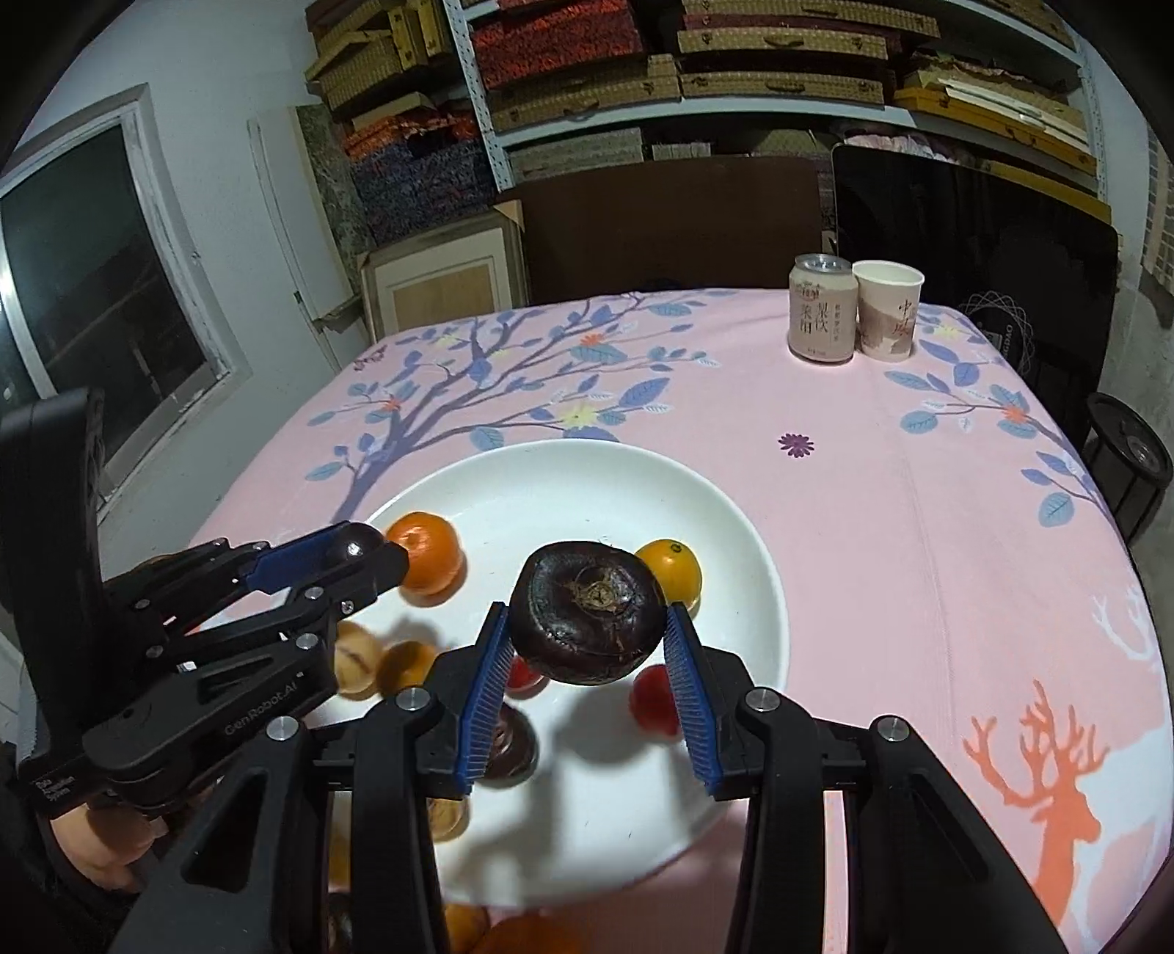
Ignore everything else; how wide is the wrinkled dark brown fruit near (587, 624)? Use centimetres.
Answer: 4.1
